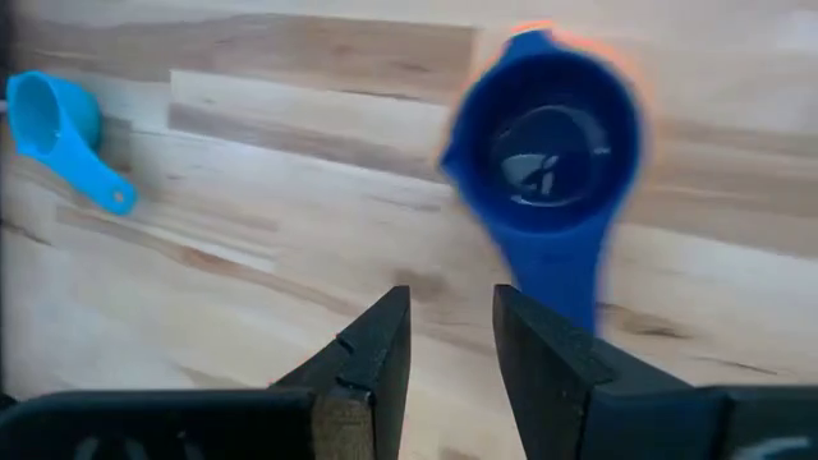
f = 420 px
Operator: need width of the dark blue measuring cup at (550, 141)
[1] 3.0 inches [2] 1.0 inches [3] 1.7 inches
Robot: 1
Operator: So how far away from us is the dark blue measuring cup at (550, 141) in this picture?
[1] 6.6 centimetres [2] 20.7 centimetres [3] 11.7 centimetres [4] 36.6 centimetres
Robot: 2
